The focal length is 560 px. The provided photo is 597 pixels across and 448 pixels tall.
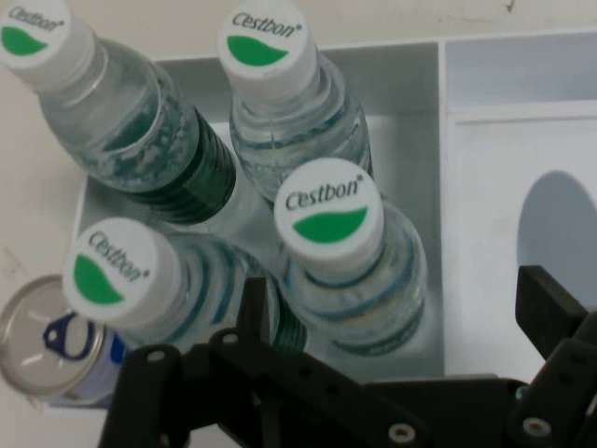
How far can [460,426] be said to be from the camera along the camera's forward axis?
0.338 feet

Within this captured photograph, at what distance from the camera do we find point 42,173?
1.345 feet

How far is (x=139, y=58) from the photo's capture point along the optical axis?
0.24 metres

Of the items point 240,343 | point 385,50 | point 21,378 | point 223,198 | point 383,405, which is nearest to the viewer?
point 383,405

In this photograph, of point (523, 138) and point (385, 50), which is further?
point (385, 50)

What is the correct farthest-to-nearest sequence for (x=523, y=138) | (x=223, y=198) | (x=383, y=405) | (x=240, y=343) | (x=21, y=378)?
(x=223, y=198), (x=523, y=138), (x=21, y=378), (x=240, y=343), (x=383, y=405)

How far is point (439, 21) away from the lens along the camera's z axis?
38.9 centimetres

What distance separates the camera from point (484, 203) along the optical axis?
26.5cm

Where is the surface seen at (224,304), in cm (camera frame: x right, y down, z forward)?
(-2.7, 2.9, 20.2)

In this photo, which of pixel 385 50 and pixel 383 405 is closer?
pixel 383 405

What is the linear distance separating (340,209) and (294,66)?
0.165 ft

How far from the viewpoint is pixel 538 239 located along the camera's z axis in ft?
0.84

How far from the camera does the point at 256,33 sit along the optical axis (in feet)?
0.59

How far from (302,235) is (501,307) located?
0.426 feet

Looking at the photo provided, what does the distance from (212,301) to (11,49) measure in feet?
0.37

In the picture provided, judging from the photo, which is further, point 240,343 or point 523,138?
point 523,138

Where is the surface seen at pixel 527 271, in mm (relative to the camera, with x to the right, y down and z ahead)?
(69, 15, 173)

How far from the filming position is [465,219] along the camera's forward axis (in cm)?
26.4

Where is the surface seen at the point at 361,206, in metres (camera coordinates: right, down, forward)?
(0.018, -0.005, 0.159)

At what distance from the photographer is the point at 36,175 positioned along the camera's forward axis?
410 millimetres

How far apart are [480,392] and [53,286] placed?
182mm

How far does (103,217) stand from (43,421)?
0.14 m

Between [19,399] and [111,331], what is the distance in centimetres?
18.7
